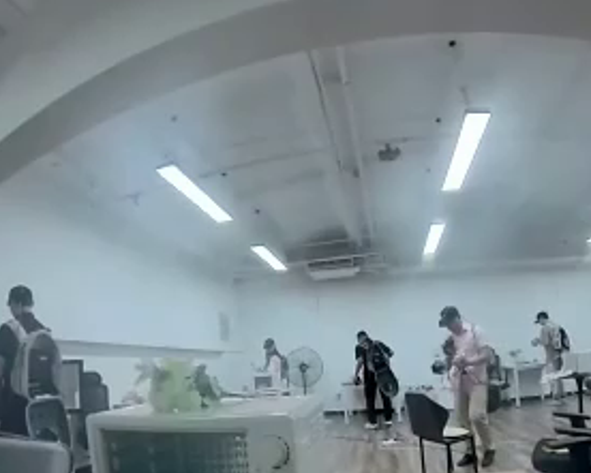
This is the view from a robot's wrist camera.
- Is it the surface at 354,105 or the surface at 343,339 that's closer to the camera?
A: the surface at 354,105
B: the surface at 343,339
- A
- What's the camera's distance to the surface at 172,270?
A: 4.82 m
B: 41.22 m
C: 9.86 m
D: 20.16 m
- A
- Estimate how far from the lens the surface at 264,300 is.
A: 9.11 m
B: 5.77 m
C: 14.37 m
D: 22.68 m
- B
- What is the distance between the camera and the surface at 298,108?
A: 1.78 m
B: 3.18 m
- B
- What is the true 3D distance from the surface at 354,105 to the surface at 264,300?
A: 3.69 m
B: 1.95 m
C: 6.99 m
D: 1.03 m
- A
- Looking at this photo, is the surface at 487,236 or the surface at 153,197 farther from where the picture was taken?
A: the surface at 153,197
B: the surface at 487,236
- B
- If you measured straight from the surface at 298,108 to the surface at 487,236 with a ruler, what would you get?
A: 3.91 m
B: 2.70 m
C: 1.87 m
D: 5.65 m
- A
